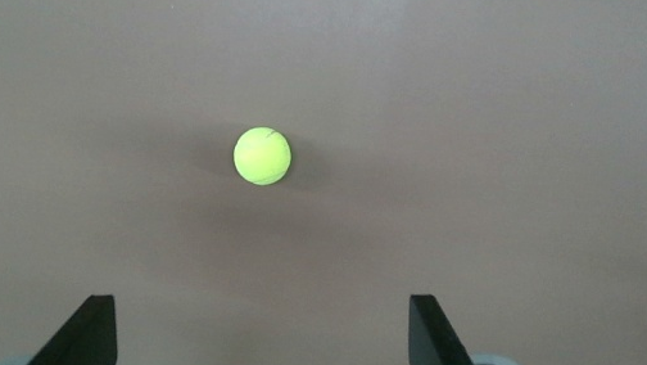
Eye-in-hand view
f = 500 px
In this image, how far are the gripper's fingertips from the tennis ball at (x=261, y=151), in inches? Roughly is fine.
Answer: 15
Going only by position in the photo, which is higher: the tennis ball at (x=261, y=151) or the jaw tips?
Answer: the tennis ball at (x=261, y=151)
